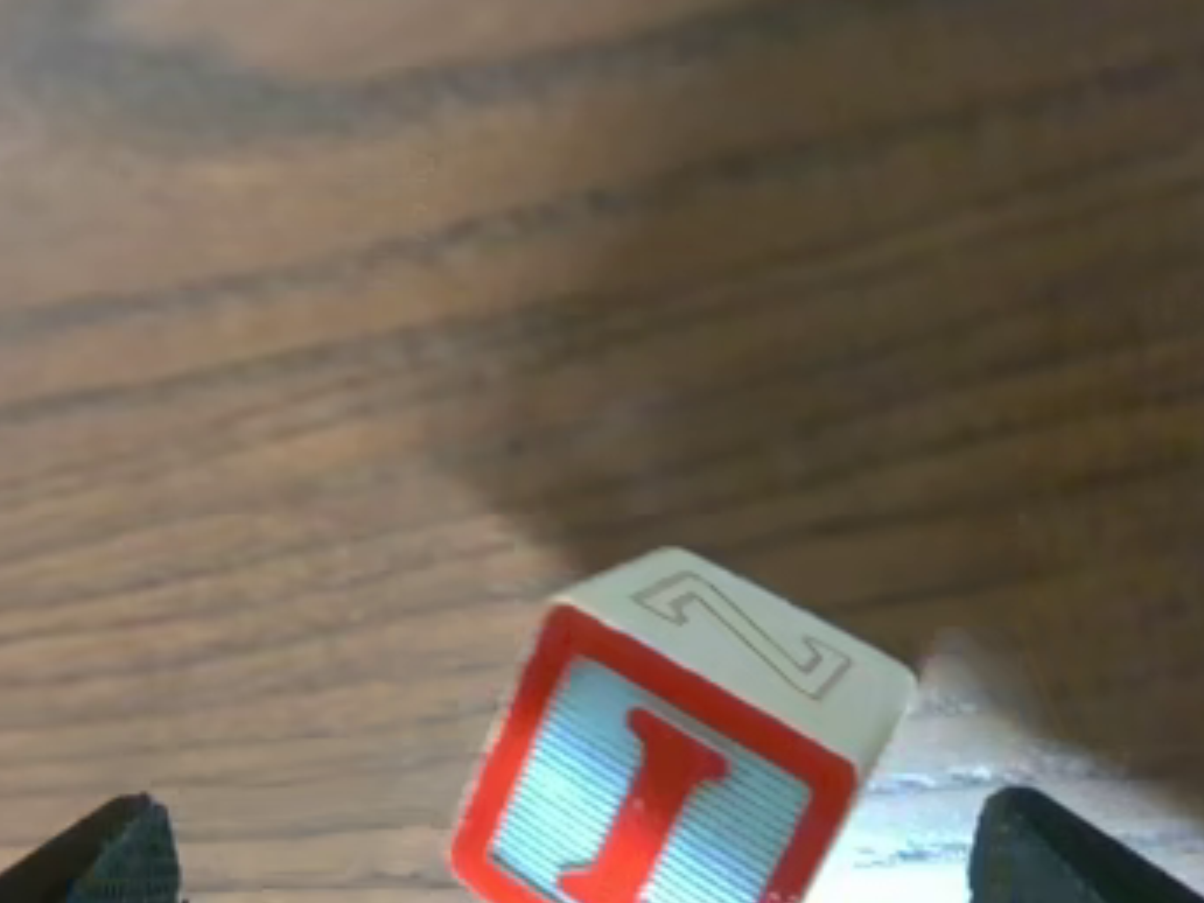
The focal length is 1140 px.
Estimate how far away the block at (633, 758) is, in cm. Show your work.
True size ~ 2.8 cm
Opposite edges: (514, 694), (822, 861)
Apparent size = sqrt((822 - 514)**2 + (861 - 694)**2) = 350 px
Depth = focal length * true size / apparent size = 1140 * 2.8 / 350 = 9.1 cm
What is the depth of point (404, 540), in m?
0.14
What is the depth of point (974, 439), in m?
0.11
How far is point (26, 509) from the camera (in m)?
0.17
